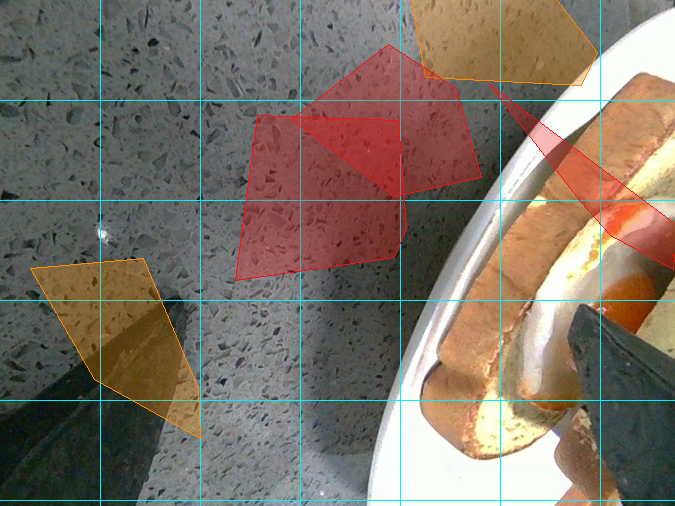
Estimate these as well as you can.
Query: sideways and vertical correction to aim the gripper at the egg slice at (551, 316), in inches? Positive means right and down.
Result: +2.1, +0.9
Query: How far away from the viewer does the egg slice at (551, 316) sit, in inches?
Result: 5.4
